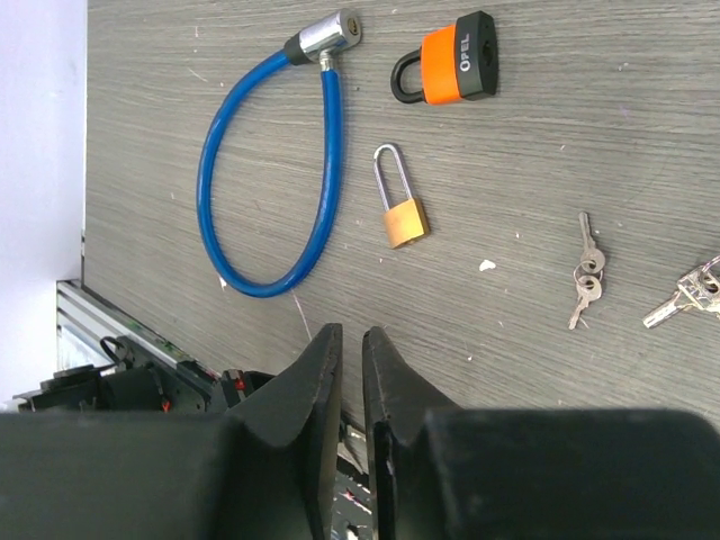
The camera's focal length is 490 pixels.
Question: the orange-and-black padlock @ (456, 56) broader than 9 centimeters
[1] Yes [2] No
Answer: [2]

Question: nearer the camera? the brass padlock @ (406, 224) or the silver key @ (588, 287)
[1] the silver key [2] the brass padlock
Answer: [1]

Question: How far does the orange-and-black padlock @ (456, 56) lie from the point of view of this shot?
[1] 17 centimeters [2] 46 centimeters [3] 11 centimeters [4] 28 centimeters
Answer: [4]

